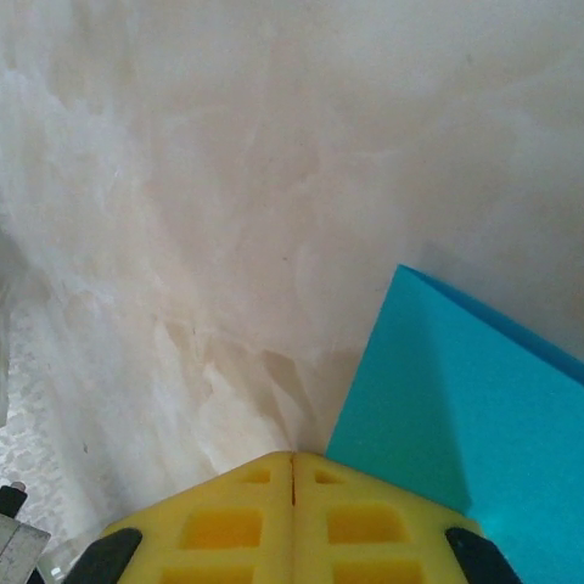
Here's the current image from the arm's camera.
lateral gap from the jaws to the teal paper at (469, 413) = Right by 2.3 centimeters.
